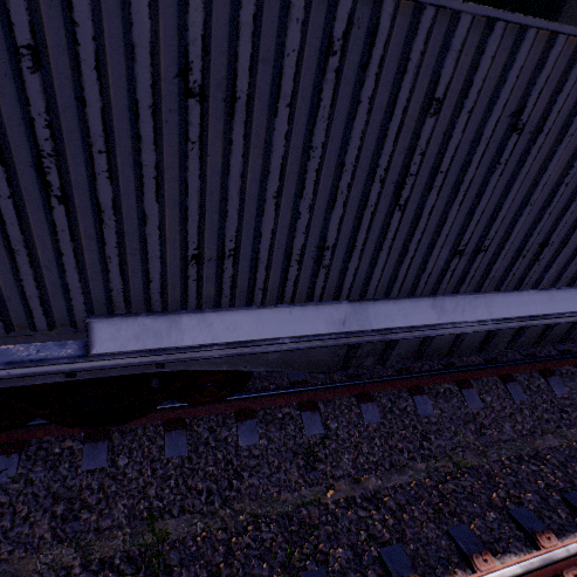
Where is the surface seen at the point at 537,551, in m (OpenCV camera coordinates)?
(2.34, 2.47, 3.67)

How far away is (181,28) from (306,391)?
12.7 feet

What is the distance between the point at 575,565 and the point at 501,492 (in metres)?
0.78

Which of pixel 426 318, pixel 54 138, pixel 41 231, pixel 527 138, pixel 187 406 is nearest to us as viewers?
pixel 54 138

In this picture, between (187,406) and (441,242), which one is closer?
(441,242)

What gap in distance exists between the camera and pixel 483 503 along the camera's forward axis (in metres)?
4.12

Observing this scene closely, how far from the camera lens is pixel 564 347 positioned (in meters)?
6.38

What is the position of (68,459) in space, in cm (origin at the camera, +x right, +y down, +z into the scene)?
(-216, 167, 374)

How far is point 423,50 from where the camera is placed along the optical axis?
7.81ft

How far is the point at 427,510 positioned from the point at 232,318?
9.47 feet

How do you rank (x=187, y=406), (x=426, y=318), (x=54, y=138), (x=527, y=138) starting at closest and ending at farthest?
(x=54, y=138) < (x=527, y=138) < (x=426, y=318) < (x=187, y=406)

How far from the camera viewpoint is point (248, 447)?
4.16 m

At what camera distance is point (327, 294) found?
3546 mm

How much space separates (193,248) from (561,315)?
4304mm

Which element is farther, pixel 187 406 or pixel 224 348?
pixel 187 406

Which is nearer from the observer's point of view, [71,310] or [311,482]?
[71,310]

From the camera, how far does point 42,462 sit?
3.68 meters

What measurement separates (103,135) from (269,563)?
366cm

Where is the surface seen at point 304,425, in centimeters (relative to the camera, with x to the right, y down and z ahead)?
(19, 159, 445)

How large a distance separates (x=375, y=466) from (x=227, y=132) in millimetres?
3811

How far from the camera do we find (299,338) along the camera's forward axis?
11.3ft

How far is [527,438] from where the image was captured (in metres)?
4.95

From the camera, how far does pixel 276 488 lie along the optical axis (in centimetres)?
394
